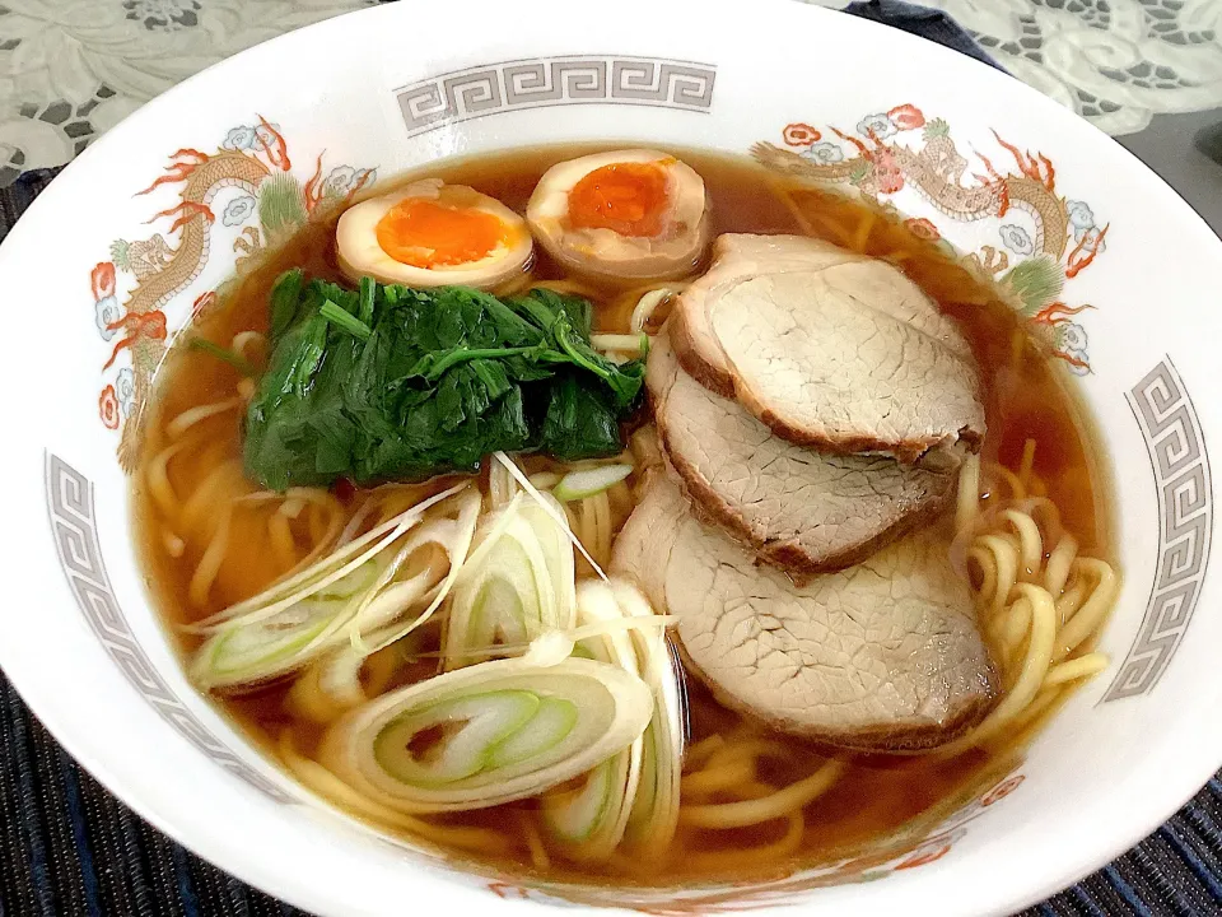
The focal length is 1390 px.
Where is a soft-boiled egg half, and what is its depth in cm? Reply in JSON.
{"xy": [434, 237], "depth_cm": 27.3}
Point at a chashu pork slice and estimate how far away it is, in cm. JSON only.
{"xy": [815, 631], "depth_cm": 23.3}
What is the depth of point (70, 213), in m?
0.228
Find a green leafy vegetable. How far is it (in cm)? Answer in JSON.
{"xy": [429, 381], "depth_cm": 24.0}
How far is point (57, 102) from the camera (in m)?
0.339
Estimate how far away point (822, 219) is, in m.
0.291
